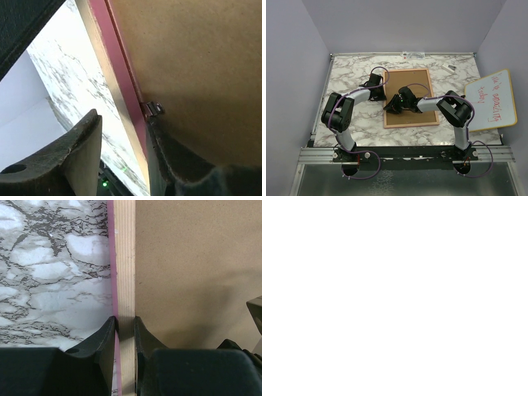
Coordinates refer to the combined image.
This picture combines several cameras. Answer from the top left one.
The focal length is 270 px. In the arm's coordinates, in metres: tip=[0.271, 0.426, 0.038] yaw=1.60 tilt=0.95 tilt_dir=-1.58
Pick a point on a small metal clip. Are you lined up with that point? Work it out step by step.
Small metal clip: at (152, 107)
Going straight down, the gripper lands at: (135, 114)
Error right in the picture ≈ 0.007 m
Error up in the picture ≈ 0.009 m
Picture right, in the arm's axes = (cos(yaw), sin(yaw)) = (cos(1.60), sin(1.60)) = (-0.029, 1.000)
Picture up, in the arm's axes = (-sin(yaw), cos(yaw)) = (-1.000, -0.029)
Move = error right × picture right + error up × picture up = 0.007 × (-0.029, 1.000) + 0.009 × (-1.000, -0.029) = (-0.009, 0.007) m
New position = tip + move = (0.271, 0.426) + (-0.009, 0.007) = (0.262, 0.433) m
Distance to move = √((-0.009)² + 0.007²) = 0.011 m
Lined up (within 0.02 m)? 0.011 < 0.02, so yes
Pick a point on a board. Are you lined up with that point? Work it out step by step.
Board: at (241, 23)
Going straight down, the gripper lands at: (135, 114)
Error right in the picture ≈ 0.041 m
Error up in the picture ≈ 0.080 m
Picture right, in the arm's axes = (cos(yaw), sin(yaw)) = (cos(1.60), sin(1.60)) = (-0.029, 1.000)
Picture up, in the arm's axes = (-sin(yaw), cos(yaw)) = (-1.000, -0.029)
Move = error right × picture right + error up × picture up = 0.041 × (-0.029, 1.000) + 0.080 × (-1.000, -0.029) = (-0.081, 0.039) m
New position = tip + move = (0.271, 0.426) + (-0.081, 0.039) = (0.190, 0.465) m
Distance to move = √((-0.081)² + 0.039²) = 0.090 m
Lined up (within 0.02 m)? 0.090 ≥ 0.02, so no
